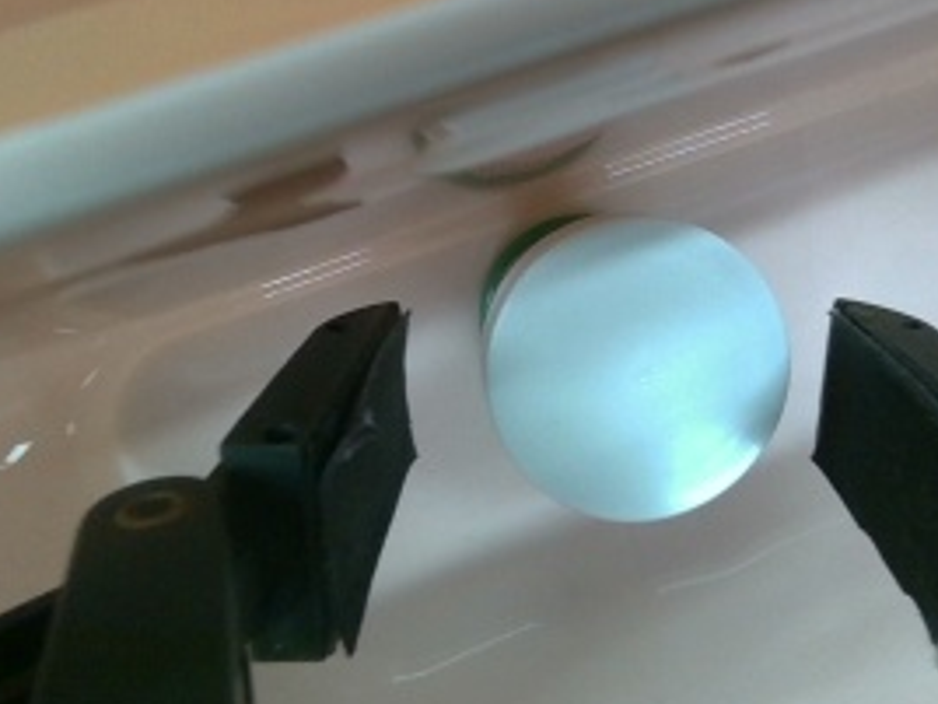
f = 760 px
How wide must the gripper open to fit around the round pale-capped container? [centimetres] No need to be exact. Don't use digits.
four centimetres
So how far away from us is the round pale-capped container in this picture? [centimetres] No need to be exact. Don't use digits.
ten centimetres
